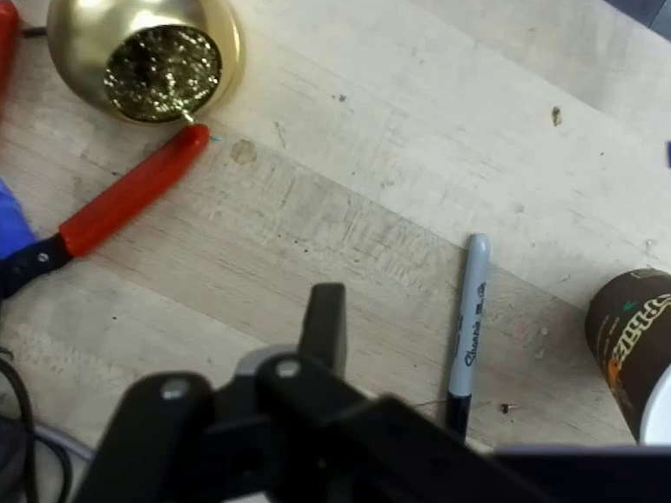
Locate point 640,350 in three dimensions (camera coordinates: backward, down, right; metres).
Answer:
(-0.257, 0.041, 0.127)

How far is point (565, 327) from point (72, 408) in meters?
0.266

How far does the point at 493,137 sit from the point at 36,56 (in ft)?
0.720

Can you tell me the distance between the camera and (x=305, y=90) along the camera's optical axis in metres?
0.311

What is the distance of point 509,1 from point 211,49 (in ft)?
0.470

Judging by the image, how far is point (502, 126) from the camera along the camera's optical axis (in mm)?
312

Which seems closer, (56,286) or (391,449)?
(391,449)

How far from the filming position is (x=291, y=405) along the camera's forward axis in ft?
0.350

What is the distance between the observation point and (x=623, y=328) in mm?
282

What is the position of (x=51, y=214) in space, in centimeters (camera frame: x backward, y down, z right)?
(-32.9, -1.8, -13.8)

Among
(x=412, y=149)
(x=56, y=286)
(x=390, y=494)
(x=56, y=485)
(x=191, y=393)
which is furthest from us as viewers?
(x=56, y=485)

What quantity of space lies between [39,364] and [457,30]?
0.272m

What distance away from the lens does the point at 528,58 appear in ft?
0.997

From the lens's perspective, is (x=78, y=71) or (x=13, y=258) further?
(x=13, y=258)

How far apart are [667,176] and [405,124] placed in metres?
0.139

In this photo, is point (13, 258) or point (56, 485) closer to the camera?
point (13, 258)

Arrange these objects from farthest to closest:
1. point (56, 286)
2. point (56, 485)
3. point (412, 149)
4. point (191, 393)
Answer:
point (56, 485) > point (56, 286) > point (412, 149) > point (191, 393)

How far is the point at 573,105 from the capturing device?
1.011 feet

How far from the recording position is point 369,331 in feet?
1.112

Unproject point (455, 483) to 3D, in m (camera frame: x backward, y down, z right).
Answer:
(-0.080, 0.029, 0.015)

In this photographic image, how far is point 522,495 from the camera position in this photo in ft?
0.245

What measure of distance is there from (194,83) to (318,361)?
178mm

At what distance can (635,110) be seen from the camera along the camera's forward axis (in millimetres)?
307
